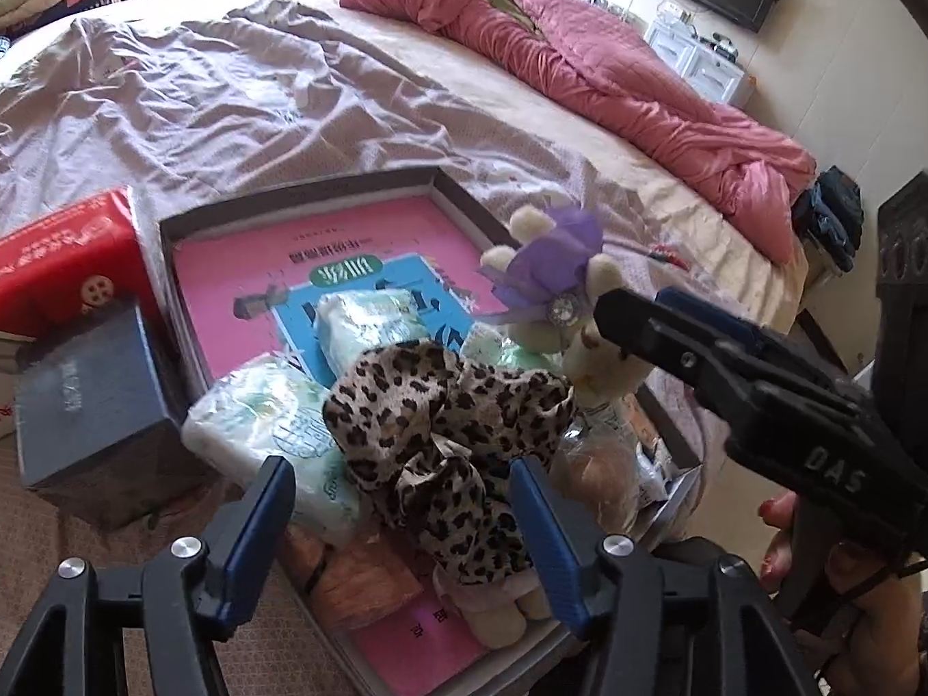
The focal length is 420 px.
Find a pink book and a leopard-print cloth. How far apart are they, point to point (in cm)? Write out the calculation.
Pink book: pixel (422, 646), depth ≈ 15.2 cm
Leopard-print cloth: pixel (400, 395), depth ≈ 15.0 cm
Offset in the image plane ≈ 11.4 cm
Depth offset = 15.2 − 15.0 = 0.2 cm
Straight-line distance = √(offset in the image plane² + depth offset²) = √(11.4² + 0.2²) = 11.4 cm
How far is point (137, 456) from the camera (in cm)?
13.6
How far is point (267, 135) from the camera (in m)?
0.348
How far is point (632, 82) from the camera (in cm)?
61.0
